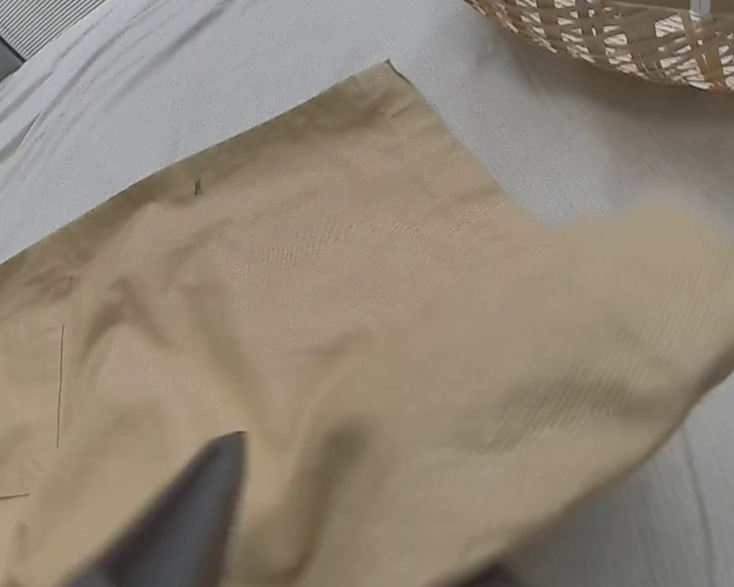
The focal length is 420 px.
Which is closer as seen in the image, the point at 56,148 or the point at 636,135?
the point at 636,135

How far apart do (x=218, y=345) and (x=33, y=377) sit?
5.86 inches

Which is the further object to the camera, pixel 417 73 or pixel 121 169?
pixel 121 169

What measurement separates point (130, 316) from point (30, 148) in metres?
0.450

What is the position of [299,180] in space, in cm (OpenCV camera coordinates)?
(-3.4, -5.8, 20.8)

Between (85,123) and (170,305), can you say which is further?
(85,123)

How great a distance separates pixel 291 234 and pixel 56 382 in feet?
0.545

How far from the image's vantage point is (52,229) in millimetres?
303

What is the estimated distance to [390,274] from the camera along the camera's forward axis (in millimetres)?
168

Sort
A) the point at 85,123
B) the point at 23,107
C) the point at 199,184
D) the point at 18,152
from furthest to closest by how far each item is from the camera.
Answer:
the point at 23,107, the point at 18,152, the point at 85,123, the point at 199,184

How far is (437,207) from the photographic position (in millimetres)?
177

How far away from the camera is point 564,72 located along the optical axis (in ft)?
0.592

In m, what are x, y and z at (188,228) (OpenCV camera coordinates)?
(-0.098, -0.034, 0.214)

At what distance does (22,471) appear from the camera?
0.587 feet

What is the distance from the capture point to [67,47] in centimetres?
66.7

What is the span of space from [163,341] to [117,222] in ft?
0.352

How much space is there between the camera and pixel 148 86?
0.351 metres

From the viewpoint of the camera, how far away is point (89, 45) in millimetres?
575

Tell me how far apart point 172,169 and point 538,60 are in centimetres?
22.1

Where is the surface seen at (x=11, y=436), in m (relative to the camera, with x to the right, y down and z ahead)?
(-0.203, 0.095, 0.189)

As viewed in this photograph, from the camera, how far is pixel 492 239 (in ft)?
0.527

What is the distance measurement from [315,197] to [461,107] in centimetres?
8.7

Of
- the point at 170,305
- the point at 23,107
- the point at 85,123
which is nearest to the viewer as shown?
the point at 170,305
